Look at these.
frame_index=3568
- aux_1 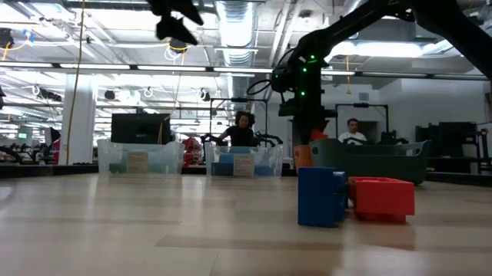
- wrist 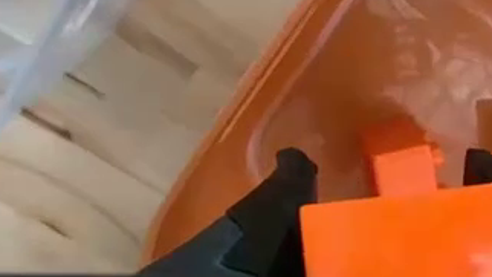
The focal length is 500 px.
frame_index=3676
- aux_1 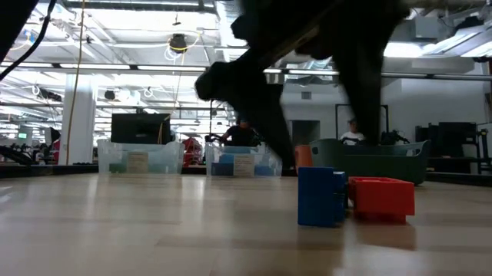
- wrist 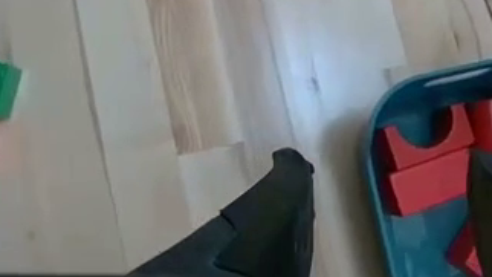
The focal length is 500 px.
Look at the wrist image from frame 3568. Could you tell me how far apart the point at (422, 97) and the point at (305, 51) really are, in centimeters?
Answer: Approximately 4.9 centimetres.
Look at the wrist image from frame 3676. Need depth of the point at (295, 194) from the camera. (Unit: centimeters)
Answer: It's 8.9 centimetres away.
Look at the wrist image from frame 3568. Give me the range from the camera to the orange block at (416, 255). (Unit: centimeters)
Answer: 6.8 centimetres or so.
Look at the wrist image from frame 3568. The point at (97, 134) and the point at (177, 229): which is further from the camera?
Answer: The point at (97, 134) is further.
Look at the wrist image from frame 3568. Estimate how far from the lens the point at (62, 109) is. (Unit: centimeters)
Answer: 19.6 centimetres from the camera.
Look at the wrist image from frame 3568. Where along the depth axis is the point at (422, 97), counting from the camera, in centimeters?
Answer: Its depth is about 18.1 centimetres.
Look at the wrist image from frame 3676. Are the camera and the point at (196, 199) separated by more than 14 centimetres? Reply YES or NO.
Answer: YES
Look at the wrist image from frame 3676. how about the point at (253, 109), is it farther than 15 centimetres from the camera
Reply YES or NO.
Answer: YES
